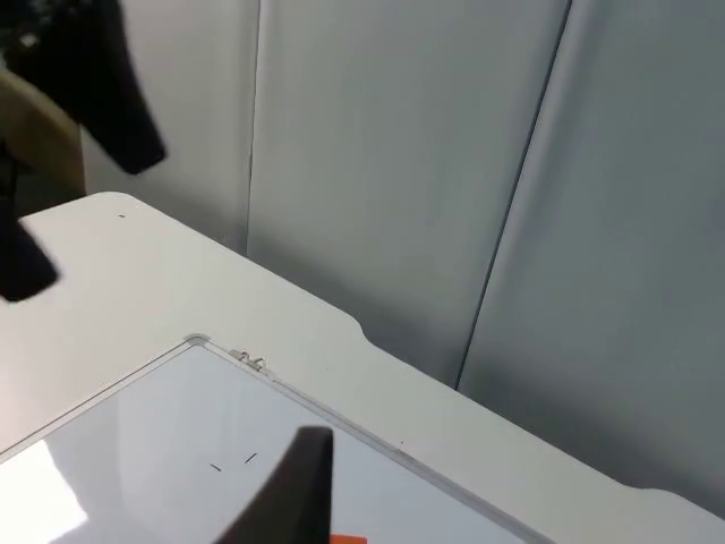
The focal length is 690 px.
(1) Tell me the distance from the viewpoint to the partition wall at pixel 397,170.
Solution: Approx. 835mm.
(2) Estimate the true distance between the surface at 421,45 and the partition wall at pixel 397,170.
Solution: Approx. 148mm.
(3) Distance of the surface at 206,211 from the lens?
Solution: Approx. 1085mm.
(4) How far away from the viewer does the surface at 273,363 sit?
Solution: Approx. 815mm.
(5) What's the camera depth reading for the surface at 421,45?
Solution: Approx. 750mm.
